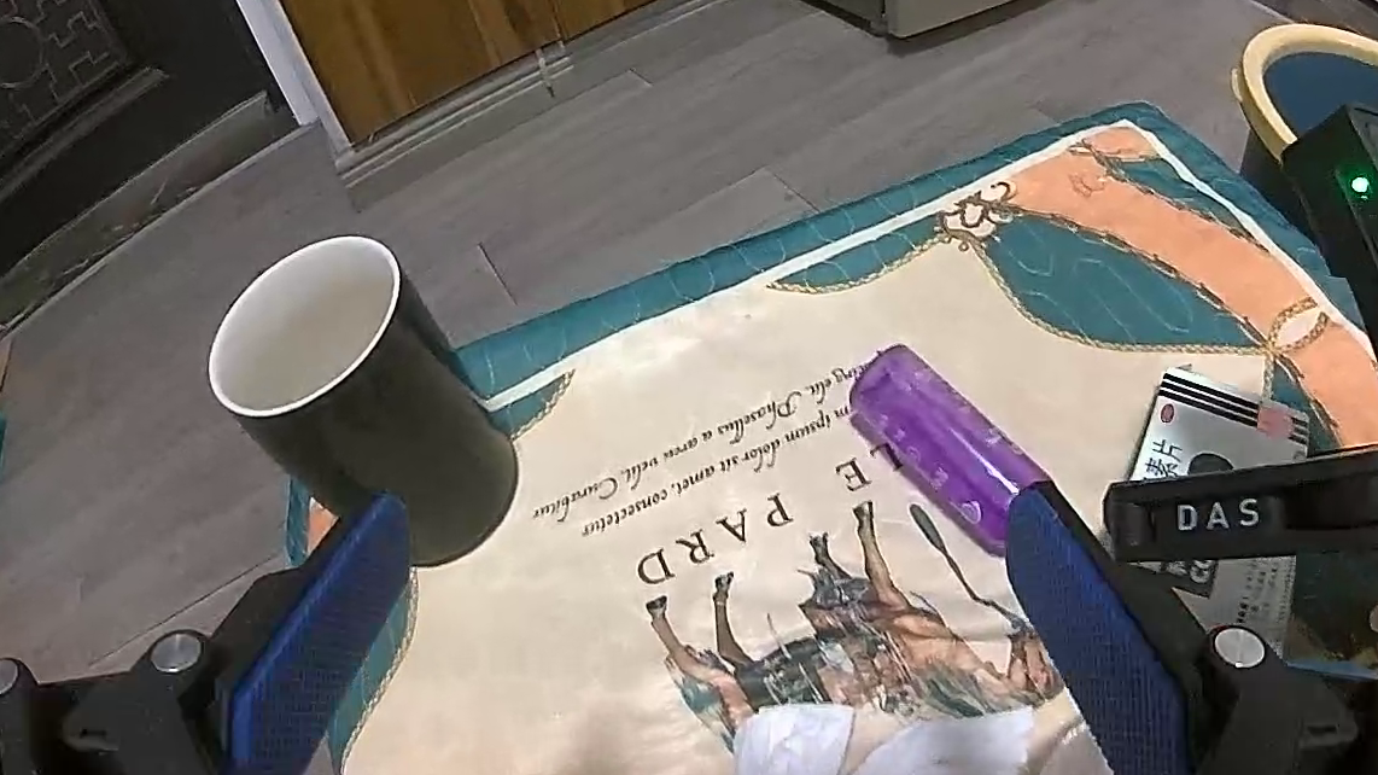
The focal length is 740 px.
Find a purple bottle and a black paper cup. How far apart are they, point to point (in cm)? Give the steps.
Purple bottle: pixel (941, 437), depth ~ 25.5 cm
Black paper cup: pixel (371, 394), depth ~ 21.5 cm
Difference in the image plane ~ 19.1 cm
Depth difference = 25.5 - 21.5 = 4.0 cm
Distance = sqrt(difference in the image plane**2 + depth difference**2) = sqrt(19.1**2 + 4.0**2) = 19.5 cm
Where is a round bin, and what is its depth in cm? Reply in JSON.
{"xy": [1296, 77], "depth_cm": 40.1}
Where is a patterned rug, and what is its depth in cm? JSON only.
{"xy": [727, 769], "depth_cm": 20.7}
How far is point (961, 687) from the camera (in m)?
0.21
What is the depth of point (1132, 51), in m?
0.85
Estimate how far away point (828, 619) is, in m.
0.24
